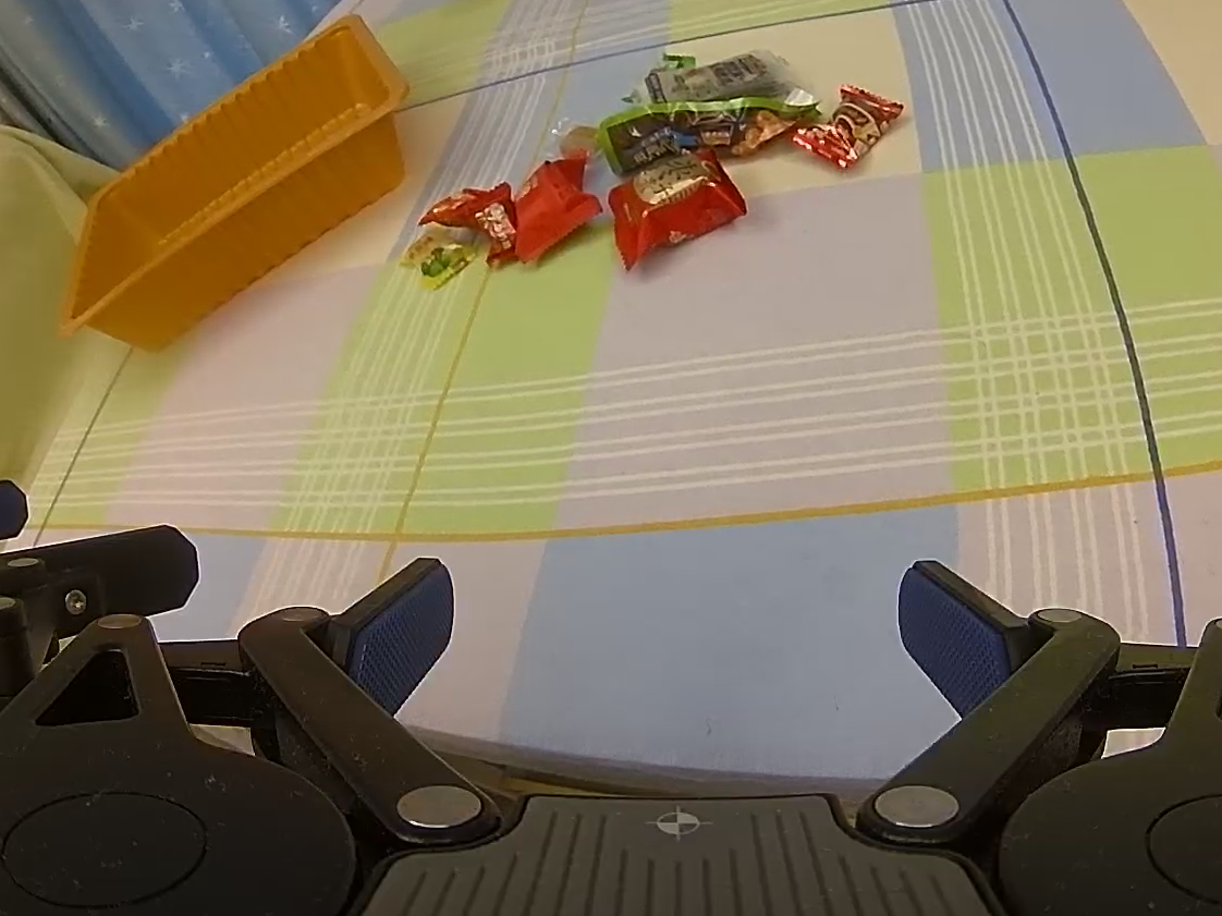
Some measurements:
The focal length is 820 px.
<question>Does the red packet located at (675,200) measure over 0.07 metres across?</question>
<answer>no</answer>
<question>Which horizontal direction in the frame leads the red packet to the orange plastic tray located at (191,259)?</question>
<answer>left</answer>
